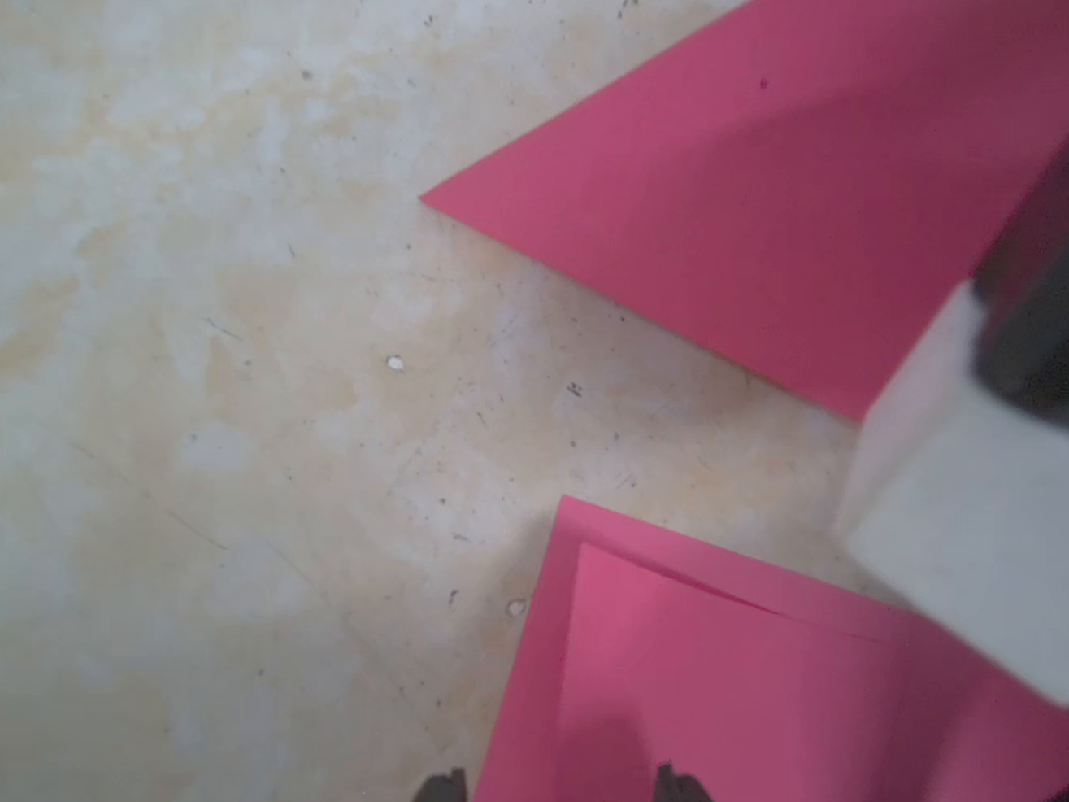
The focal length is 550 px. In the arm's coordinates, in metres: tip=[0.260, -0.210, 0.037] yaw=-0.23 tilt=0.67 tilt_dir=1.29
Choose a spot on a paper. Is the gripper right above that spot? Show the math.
Paper: pixel (859, 742)
Going straight down, the gripper lands at: (533, 741)
Offset right in the image ≈ 0.071 m
Offset up in the image ≈ -0.001 m
Image right, in the arm's axes = (cos(yaw), sin(yaw)) = (cos(-0.23), sin(-0.23)) = (0.974, -0.228)
Image up, in the arm's axes = (-sin(yaw), cos(yaw)) = (0.228, 0.974)
Move = offset right · image right + offset up · image up = 0.071 · (0.974, -0.228) + (-0.001) · (0.228, 0.974) = (0.069, -0.017) m
New position = tip + move = (0.260, -0.210) + (0.069, -0.017) = (0.329, -0.227) m
Distance to move = √(0.069² + (-0.017)²) = 0.071 m
Lined up (within 0.02 m)? 0.071 ≥ 0.02, so no
